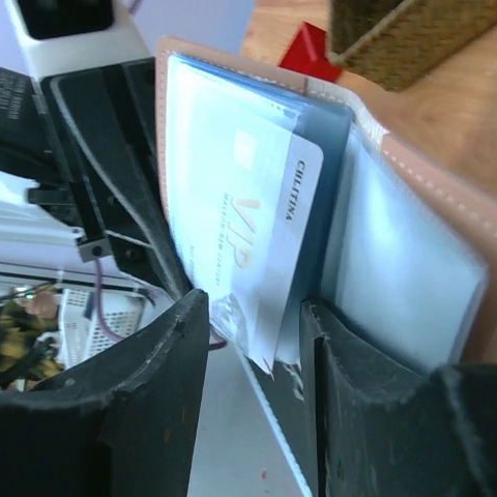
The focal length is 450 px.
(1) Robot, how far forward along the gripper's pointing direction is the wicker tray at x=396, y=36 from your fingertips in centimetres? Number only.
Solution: 21.1
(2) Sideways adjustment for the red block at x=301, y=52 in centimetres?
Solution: right by 3.7
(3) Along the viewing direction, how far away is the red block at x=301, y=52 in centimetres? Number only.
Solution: 46.3
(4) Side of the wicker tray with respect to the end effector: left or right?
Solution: right
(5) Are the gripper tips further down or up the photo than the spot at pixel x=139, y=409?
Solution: up
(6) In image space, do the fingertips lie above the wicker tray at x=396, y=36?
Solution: no
